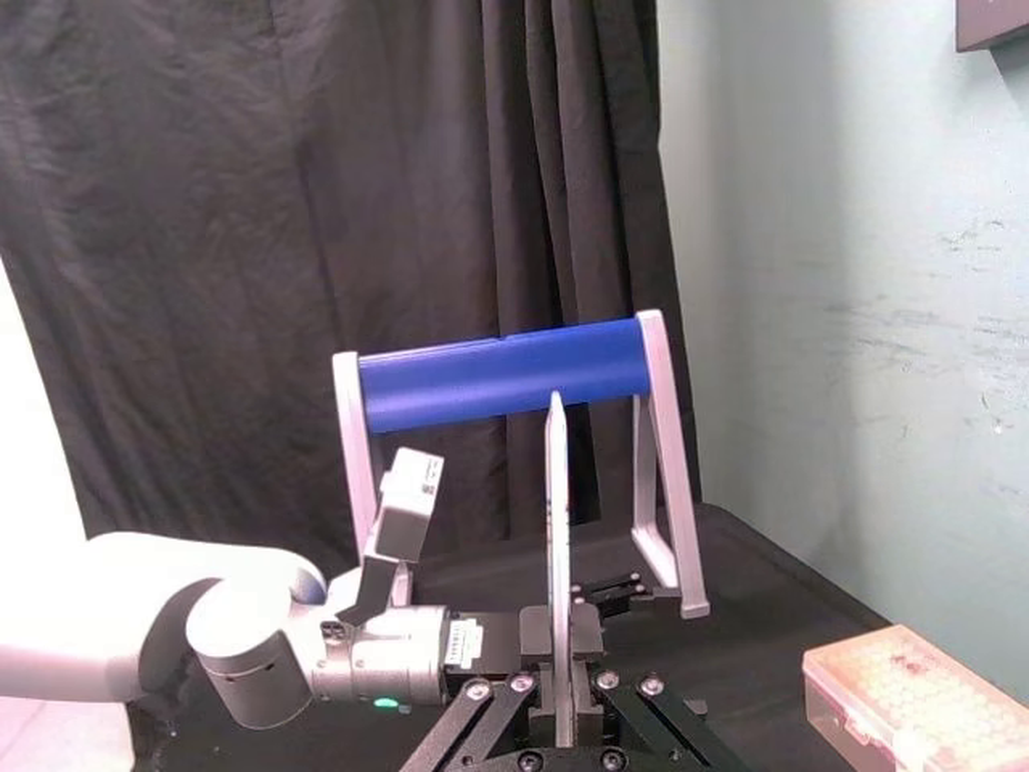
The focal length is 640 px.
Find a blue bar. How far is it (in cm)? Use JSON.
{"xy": [494, 377], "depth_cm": 56.8}
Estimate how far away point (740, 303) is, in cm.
118.1
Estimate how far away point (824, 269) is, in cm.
94.2
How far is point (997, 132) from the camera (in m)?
0.651
